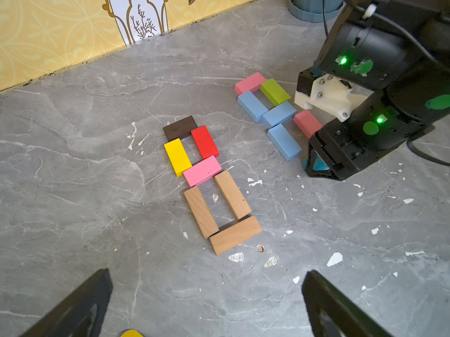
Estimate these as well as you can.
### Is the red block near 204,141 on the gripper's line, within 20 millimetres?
No

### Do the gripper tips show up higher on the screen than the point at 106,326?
Yes

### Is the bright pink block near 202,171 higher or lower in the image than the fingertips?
Higher

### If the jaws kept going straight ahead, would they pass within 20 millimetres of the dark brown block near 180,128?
No

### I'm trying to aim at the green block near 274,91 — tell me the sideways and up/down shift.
Right by 139 millimetres / up by 40 millimetres

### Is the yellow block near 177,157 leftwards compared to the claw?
Yes

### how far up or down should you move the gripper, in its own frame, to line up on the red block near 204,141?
Down by 30 millimetres

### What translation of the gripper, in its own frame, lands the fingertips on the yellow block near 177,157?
Left by 44 millimetres / down by 50 millimetres / forward by 249 millimetres

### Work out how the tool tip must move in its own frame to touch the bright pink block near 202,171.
Left by 2 millimetres / down by 63 millimetres / forward by 226 millimetres

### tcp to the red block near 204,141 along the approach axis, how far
About 269 millimetres

